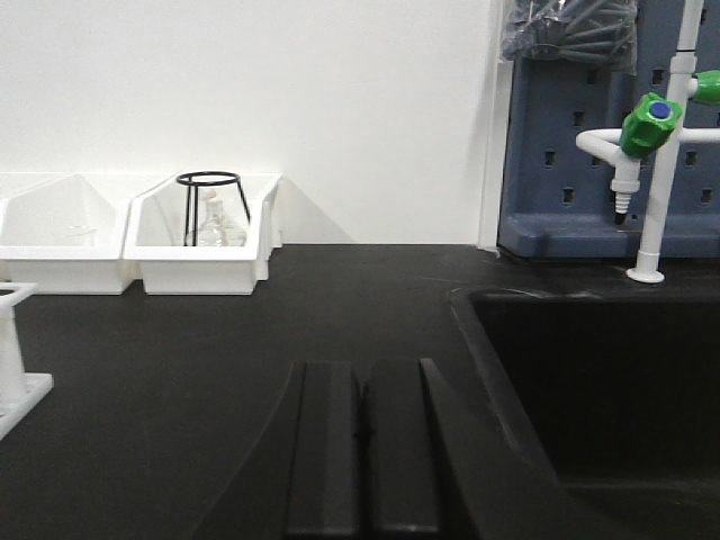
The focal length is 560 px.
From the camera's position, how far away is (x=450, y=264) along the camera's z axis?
803 millimetres

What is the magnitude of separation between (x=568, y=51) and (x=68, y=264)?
2.225 feet

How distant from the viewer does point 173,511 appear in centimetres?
35.9

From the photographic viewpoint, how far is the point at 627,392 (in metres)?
0.73

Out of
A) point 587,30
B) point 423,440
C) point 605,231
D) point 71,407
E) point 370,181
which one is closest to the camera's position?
point 423,440

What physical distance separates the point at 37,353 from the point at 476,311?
479 mm

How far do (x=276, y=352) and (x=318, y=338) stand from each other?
5.1 centimetres

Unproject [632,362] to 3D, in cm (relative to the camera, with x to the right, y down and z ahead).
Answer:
(34.2, 13.8, 71.4)

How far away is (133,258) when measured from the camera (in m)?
0.65

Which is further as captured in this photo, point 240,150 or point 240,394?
point 240,150

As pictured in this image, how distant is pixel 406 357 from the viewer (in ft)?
1.80

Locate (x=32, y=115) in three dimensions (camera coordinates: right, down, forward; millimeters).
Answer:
(-486, -204, 832)

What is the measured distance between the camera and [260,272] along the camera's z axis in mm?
734

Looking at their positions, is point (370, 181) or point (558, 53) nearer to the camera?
point (558, 53)

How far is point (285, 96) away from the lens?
83.1cm

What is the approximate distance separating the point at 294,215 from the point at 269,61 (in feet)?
0.76

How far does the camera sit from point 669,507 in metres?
0.68

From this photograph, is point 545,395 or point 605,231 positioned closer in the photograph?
point 545,395

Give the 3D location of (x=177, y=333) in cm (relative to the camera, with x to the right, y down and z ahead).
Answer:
(-19.5, 8.5, 59.5)

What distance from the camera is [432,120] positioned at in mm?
845

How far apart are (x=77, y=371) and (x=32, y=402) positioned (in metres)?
0.06

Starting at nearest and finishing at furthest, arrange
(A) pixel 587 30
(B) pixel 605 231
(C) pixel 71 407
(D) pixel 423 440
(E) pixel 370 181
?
(D) pixel 423 440 < (C) pixel 71 407 < (A) pixel 587 30 < (B) pixel 605 231 < (E) pixel 370 181

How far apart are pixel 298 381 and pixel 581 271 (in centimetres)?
73.5
